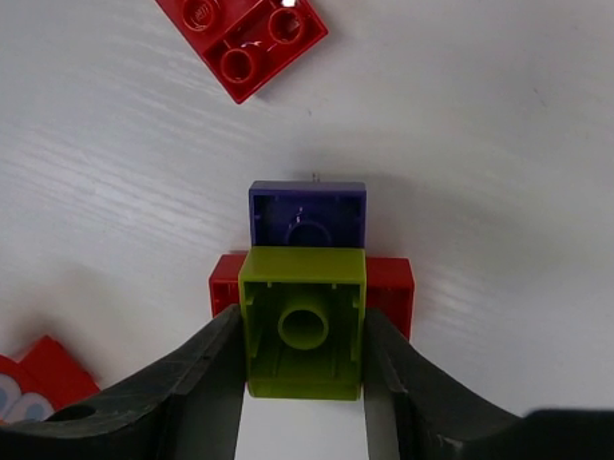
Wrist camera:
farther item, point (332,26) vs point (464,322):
point (464,322)
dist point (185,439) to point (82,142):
122 mm
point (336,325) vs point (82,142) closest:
point (336,325)
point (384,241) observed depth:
177 mm
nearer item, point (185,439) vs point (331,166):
point (185,439)
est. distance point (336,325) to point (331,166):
54 mm
